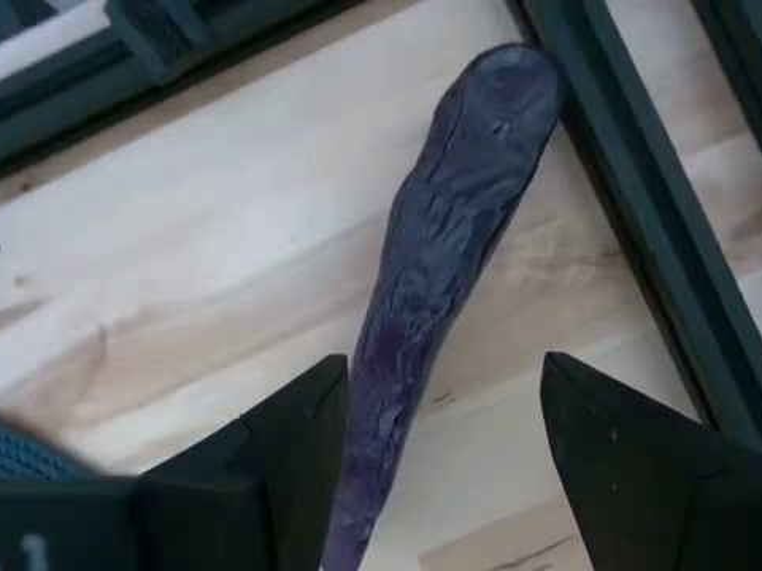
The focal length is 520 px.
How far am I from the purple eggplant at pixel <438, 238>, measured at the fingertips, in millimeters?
47
